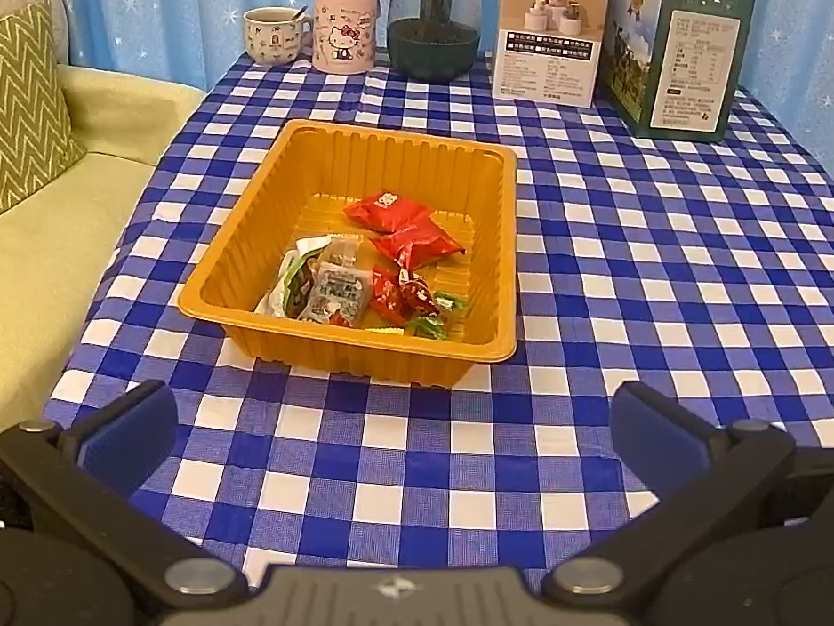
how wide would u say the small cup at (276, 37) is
About 9.6 centimetres across.
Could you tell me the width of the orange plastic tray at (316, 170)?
I'd say 21.7 centimetres.
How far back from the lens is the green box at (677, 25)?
Depth: 70.0 centimetres.
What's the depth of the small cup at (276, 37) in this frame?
I'd estimate 88.3 centimetres.
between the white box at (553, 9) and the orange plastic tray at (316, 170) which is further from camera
the white box
